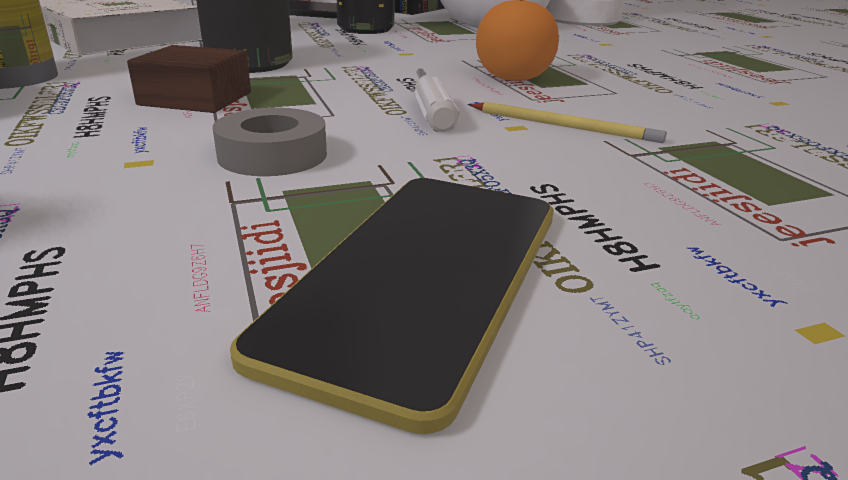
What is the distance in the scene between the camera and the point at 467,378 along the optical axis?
0.180m

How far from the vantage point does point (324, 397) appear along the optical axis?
175 mm

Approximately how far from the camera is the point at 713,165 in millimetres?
358

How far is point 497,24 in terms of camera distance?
1.579 feet

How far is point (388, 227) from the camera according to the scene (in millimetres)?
260

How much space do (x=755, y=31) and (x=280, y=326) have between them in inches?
31.54

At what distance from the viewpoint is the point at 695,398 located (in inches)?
7.30

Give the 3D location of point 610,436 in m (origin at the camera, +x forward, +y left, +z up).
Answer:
(0.171, -0.053, -0.055)

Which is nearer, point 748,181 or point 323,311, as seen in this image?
point 323,311

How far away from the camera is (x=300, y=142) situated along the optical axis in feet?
1.062

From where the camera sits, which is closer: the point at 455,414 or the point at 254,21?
the point at 455,414

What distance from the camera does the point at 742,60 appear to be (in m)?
0.618

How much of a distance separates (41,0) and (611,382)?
27.04 inches

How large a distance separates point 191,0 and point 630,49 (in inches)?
24.06

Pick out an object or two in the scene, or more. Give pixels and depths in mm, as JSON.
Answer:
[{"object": "screwdriver", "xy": [435, 102], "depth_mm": 386}, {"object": "phone", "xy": [401, 306], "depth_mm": 209}]

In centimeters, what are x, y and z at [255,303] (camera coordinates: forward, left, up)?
(22.2, 6.2, -2.3)

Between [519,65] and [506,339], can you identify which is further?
[519,65]

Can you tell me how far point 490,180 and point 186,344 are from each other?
18.4 centimetres
